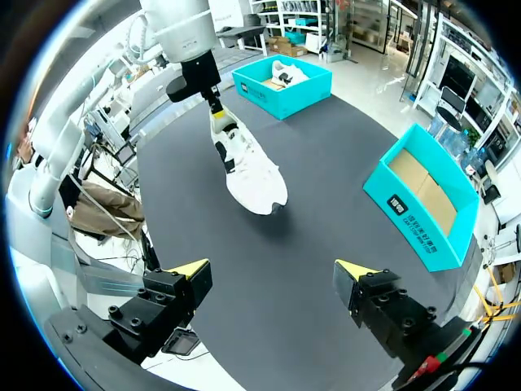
1. In the photo, compared with the shoe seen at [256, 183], is the box seen at [282, 102] down or up?
up
2. Camera-relative depth: does the shoe move closer or farther to get to the box seen at [282, 102]?
farther
3. Is a gripper opening of 200 millimeters too small to fit around the shoe? Yes or no?
No.
